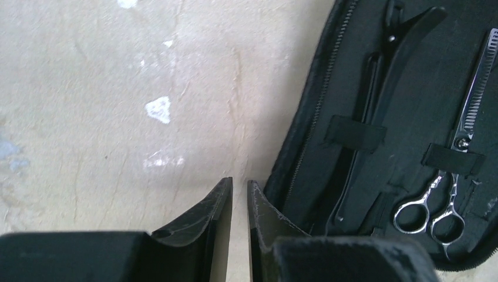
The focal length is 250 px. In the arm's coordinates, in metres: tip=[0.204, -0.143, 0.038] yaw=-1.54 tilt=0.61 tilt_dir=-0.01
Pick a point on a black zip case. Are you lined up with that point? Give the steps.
Black zip case: pixel (391, 139)
Spot straight below the gripper: (239, 167)
Gap right in the image ≈ 0.102 m
Gap up in the image ≈ 0.022 m
Image right, in the arm's axes = (cos(yaw), sin(yaw)) = (cos(-1.54), sin(-1.54)) = (0.031, -1.000)
Image up, in the arm's axes = (-sin(yaw), cos(yaw)) = (1.000, 0.031)
Move = gap right × image right + gap up × image up = 0.102 × (0.031, -1.000) + 0.022 × (1.000, 0.031) = (0.025, -0.101) m
Target = tip + move = (0.204, -0.143) + (0.025, -0.101) = (0.229, -0.244) m
Length of the move = √(0.025² + (-0.101)²) = 0.104 m
Lined up (within 0.02 m)? 0.104 ≥ 0.02, so no
